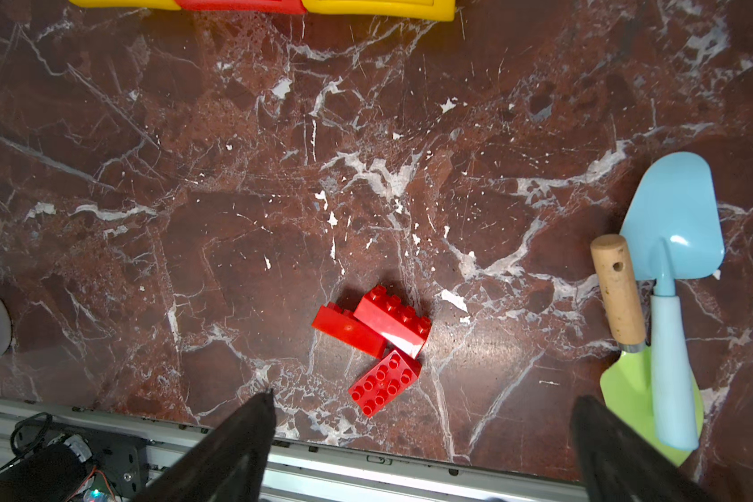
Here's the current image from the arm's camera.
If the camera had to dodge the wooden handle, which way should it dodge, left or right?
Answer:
left
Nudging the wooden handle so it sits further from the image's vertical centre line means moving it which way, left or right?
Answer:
right
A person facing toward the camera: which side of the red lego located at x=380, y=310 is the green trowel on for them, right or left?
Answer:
left
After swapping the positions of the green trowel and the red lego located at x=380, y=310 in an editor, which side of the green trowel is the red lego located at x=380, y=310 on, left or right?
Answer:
right
